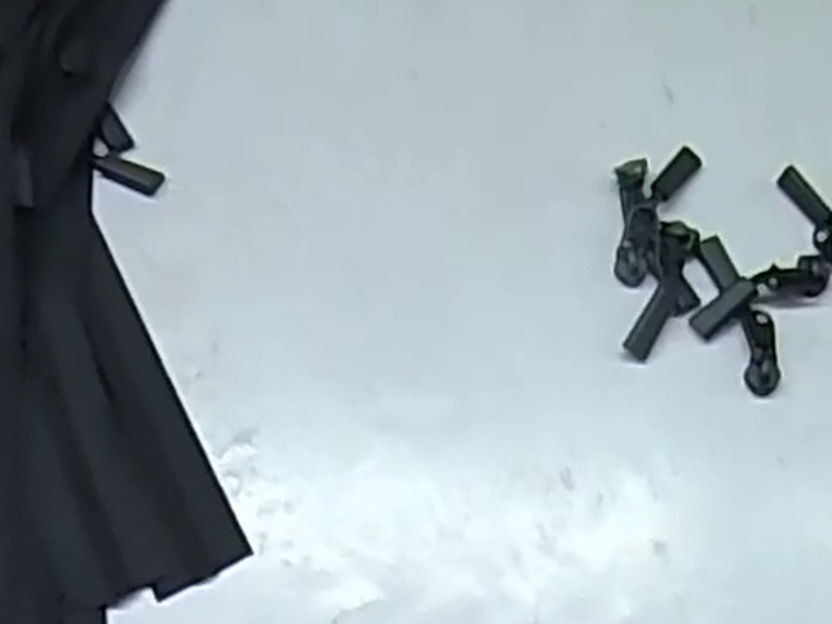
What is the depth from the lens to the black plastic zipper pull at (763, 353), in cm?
35.3
